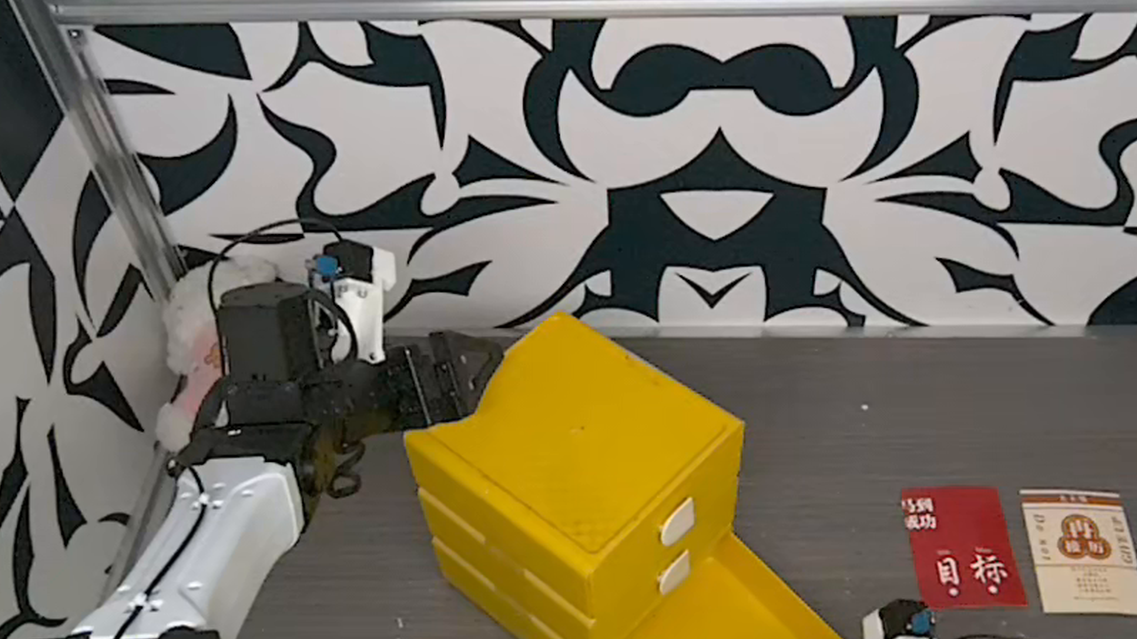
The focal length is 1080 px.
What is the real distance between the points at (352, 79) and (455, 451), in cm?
41.9
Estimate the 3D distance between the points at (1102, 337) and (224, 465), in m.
0.996
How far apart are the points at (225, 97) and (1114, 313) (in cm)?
97.8
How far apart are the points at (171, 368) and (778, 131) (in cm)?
69.9
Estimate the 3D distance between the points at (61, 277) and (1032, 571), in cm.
96.1
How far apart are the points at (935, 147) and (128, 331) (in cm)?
84.6
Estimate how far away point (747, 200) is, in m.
1.136
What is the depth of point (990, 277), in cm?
121.4
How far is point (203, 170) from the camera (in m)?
1.094
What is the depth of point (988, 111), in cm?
106.9
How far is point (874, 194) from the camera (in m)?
1.137
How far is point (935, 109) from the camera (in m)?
1.059
